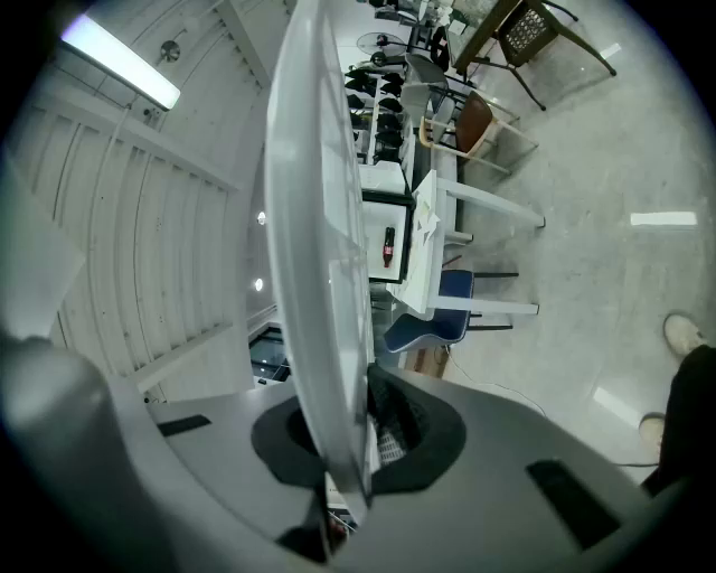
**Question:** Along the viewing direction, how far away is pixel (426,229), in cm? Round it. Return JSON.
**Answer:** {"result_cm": 63}

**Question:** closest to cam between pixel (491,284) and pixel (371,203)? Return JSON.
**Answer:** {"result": "pixel (371,203)"}

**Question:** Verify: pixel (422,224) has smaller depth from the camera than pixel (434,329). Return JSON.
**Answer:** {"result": true}

